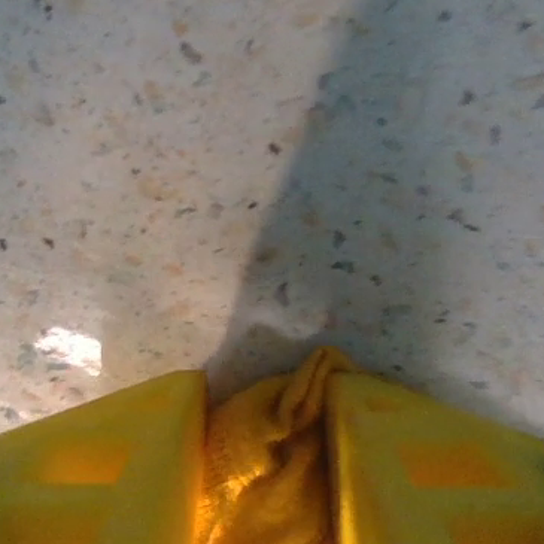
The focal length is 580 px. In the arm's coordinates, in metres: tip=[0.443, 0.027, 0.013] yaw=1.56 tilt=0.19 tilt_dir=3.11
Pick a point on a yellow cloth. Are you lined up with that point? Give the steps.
Yellow cloth: at (269, 467)
Where the gripper would land: (264, 403)
Error right in the picture: about 0.001 m
Error up in the picture: about -0.004 m
Picture right, in the arm's axes = (cos(yaw), sin(yaw)) = (cos(1.56), sin(1.56)) = (0.011, 1.000)
Picture up, in the arm's axes = (-sin(yaw), cos(yaw)) = (-1.000, 0.011)
Move = error right * picture right + error up * picture up = 0.001 * (0.011, 1.000) + (-0.004) * (-1.000, 0.011) = (0.004, 0.001) m
Goal = tip + move = (0.443, 0.027) + (0.004, 0.001) = (0.447, 0.028) m
Length of the move = sqrt(0.004^2 + 0.001^2) = 0.004 m
Lined up (within 0.02 m)? 0.004 < 0.02, so yes
